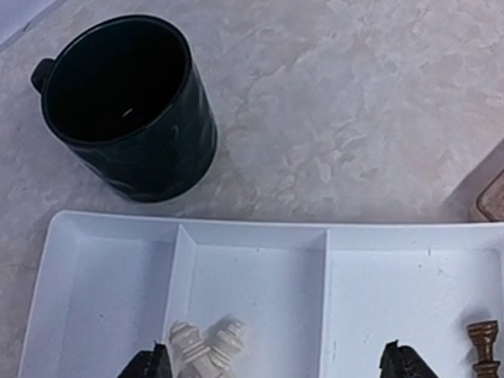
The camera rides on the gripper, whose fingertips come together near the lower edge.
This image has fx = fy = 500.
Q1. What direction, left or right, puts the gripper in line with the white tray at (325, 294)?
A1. Going by the photo, right.

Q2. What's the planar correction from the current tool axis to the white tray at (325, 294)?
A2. The gripper should go 29 millimeters right and 103 millimeters down.

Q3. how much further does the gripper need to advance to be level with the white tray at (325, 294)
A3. Around 124 millimeters to go.

